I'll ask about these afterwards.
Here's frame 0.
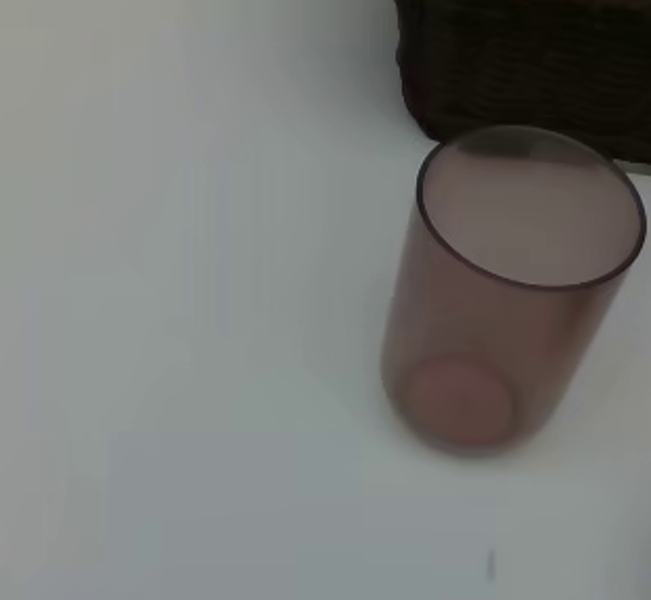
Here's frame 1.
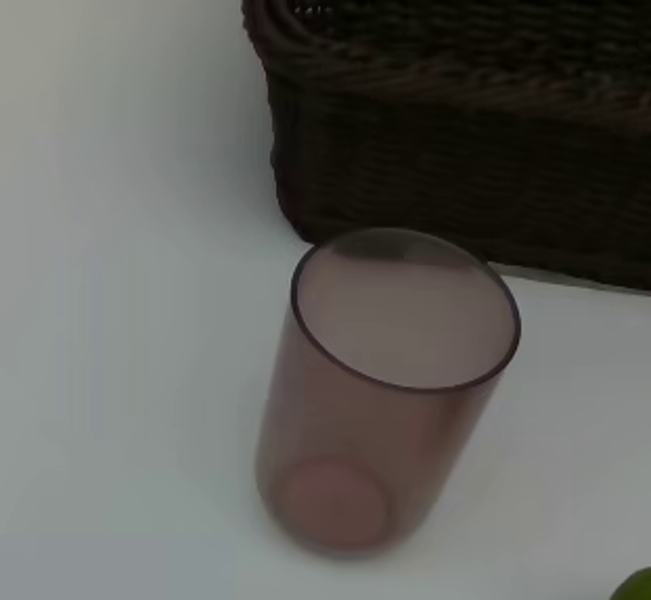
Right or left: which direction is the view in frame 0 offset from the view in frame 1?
left
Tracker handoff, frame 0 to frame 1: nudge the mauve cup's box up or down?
down
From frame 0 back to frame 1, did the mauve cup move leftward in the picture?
yes
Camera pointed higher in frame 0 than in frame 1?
no
